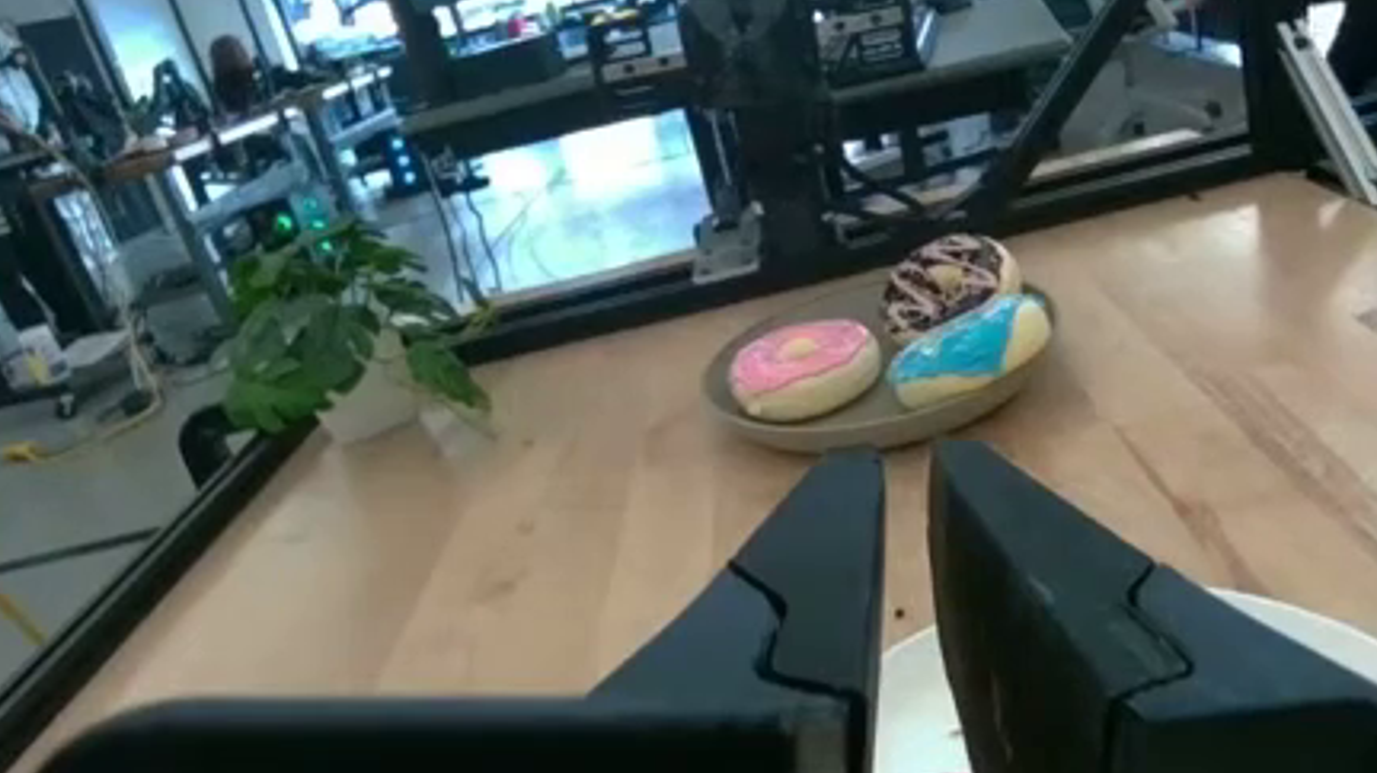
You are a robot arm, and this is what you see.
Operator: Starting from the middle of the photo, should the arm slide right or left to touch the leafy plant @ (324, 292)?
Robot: Left.
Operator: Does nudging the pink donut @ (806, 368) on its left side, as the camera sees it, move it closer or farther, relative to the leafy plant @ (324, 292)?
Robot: Farther.
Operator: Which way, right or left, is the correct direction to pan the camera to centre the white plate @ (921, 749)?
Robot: Right.
